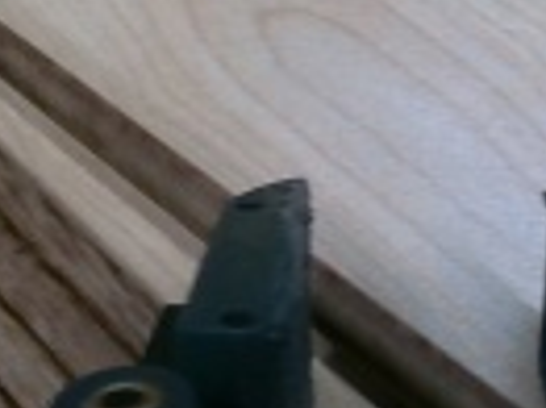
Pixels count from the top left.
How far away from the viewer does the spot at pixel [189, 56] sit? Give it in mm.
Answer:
Around 141 mm.
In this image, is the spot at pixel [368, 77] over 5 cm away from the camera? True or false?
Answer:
True.
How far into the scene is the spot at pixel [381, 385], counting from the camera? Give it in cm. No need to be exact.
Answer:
About 11 cm from the camera.
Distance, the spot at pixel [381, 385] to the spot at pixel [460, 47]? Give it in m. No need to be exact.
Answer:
My estimate is 0.05 m.
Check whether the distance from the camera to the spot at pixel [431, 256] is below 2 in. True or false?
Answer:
False.
